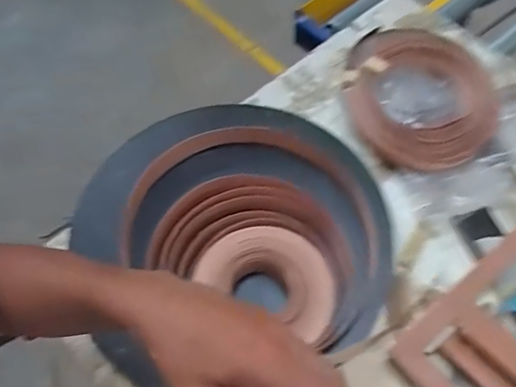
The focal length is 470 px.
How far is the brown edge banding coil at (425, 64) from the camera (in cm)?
77.5
